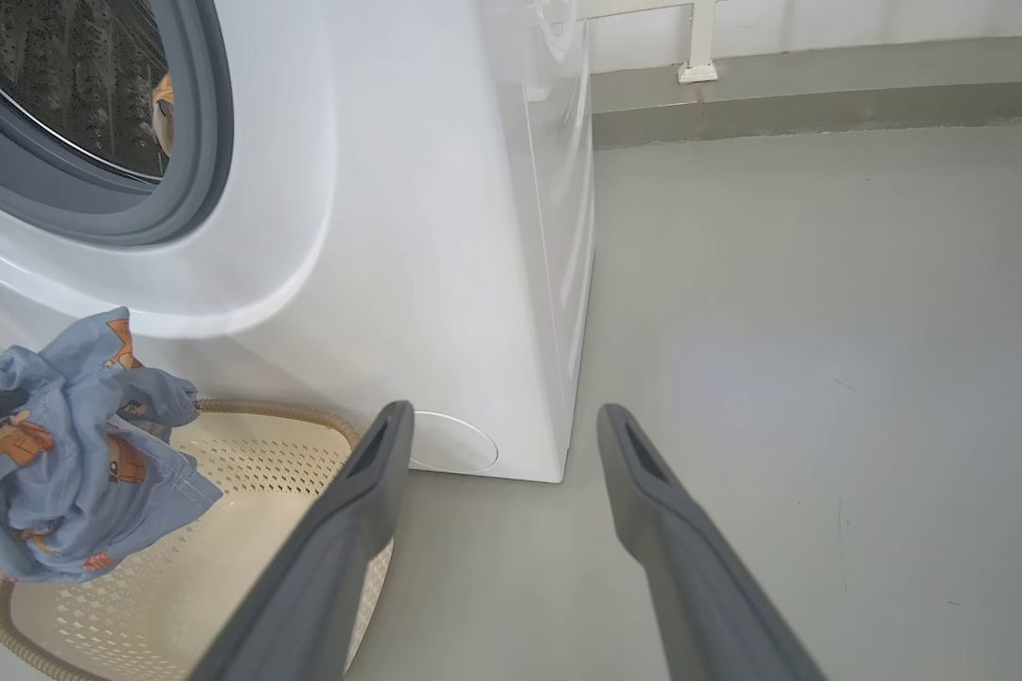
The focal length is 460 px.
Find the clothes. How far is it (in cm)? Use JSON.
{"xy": [74, 453], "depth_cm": 25.9}
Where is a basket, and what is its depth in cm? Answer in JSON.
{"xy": [263, 493], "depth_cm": 51.1}
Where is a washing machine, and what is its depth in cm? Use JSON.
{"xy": [416, 236], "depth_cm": 25.1}
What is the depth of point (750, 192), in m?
0.695
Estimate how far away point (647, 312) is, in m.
0.577
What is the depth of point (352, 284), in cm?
28.8
